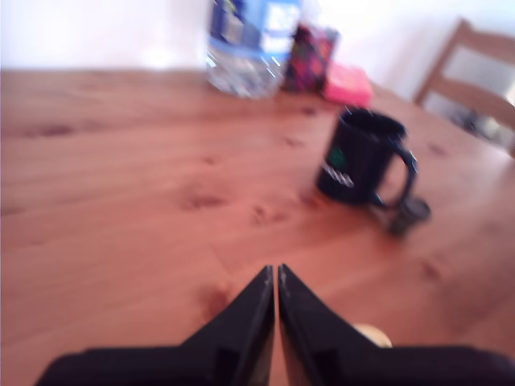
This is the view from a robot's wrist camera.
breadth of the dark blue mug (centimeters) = 10.2
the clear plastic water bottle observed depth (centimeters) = 60.2
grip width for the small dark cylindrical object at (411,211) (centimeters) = 2.6
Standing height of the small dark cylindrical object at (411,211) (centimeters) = 4.3
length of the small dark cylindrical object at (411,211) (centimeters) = 4.7
